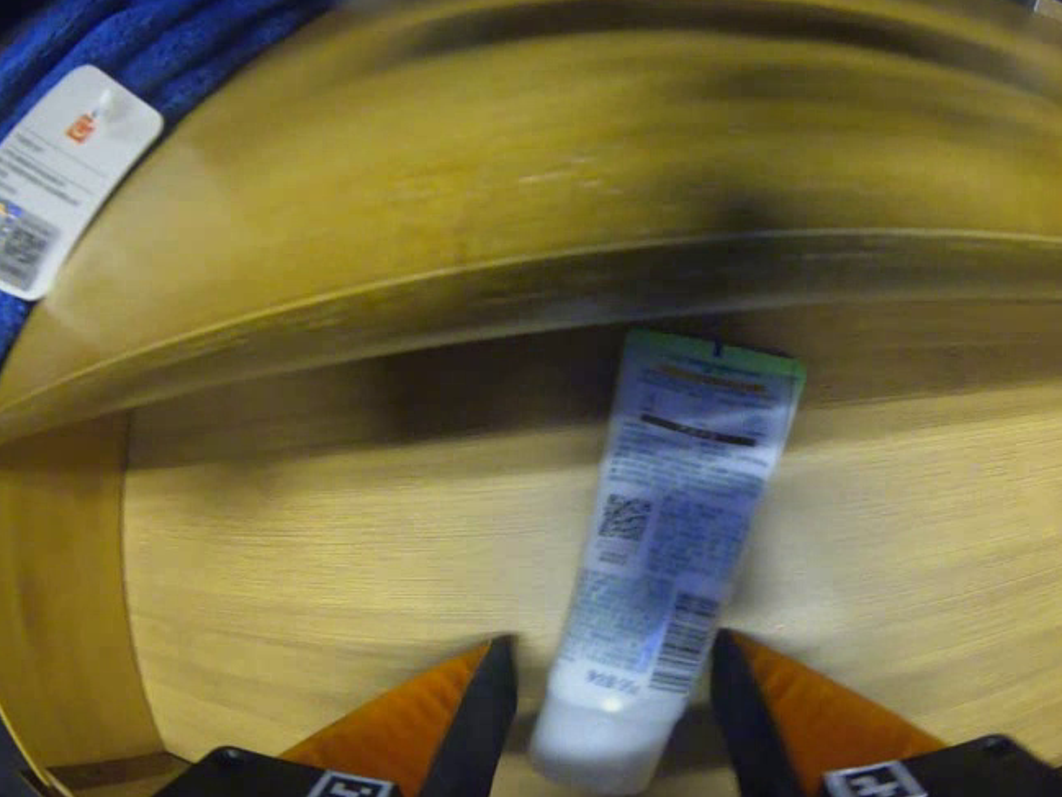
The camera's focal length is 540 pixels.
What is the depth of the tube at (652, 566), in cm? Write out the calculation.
Physical size ~ 4.1 cm
Opposite edges: (584, 549), (731, 586)
Size in pixels = sqrt((731 - 584)**2 + (586 - 549)**2) = 152 px
Distance from the camera = focal length * physical size / size in pixels = 540 * 4.1 / 152 = 14.6 cm
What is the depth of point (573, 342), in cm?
16.1
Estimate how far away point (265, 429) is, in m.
0.162
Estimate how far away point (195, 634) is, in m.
0.155
